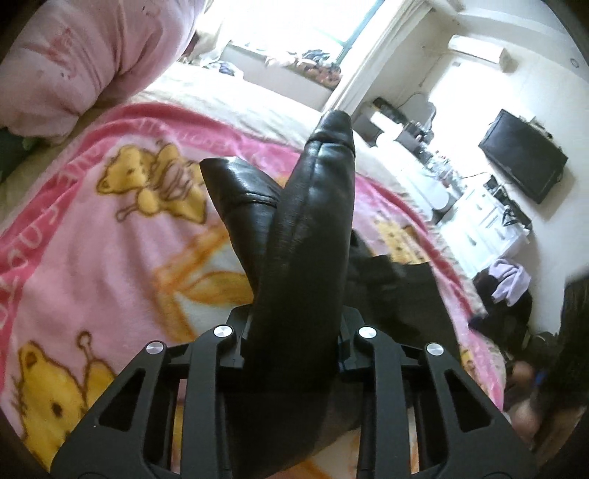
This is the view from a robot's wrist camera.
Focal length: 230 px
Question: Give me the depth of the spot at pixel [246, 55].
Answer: around 1897 millimeters

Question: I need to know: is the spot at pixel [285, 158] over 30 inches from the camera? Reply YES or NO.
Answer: NO

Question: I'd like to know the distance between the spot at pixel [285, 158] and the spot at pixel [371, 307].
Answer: around 422 millimeters

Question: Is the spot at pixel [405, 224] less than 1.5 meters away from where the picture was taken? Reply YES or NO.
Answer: YES

